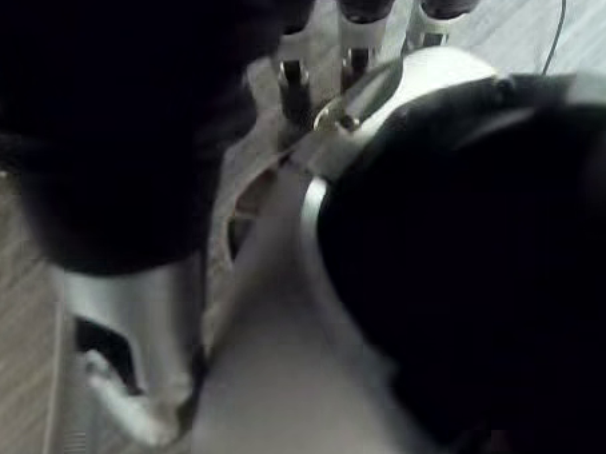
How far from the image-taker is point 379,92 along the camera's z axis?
0.088m

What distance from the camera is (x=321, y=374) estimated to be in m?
0.068

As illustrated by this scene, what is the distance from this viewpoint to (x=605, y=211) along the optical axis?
0.204 ft

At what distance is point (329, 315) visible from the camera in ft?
0.229

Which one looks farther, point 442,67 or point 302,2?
point 442,67

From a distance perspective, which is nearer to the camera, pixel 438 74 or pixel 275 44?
pixel 275 44

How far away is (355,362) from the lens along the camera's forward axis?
0.215 ft

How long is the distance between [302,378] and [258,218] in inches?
1.37

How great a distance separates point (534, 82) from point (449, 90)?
1.6cm

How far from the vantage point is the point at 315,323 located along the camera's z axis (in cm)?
7.0

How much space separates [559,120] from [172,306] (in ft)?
0.252

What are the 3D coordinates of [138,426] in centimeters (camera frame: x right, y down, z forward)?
(-3.3, 4.0, 8.4)

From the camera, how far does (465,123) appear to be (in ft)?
0.258

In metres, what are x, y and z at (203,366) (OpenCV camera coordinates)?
(-0.021, 0.029, 0.085)

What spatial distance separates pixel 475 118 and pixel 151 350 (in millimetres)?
76

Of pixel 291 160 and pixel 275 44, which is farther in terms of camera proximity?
pixel 291 160

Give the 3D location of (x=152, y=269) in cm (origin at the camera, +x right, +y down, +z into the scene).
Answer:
(-2.4, 0.7, 6.6)

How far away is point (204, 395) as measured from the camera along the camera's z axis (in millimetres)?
86

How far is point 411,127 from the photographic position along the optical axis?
0.081 metres
